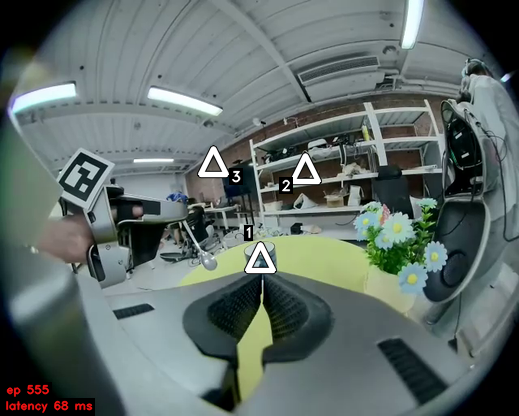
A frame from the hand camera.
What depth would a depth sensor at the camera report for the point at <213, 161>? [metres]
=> 4.32 m
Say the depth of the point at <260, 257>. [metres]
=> 0.29 m
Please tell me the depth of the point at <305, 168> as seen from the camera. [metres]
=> 2.54 m
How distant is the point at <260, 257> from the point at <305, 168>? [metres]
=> 2.65 m
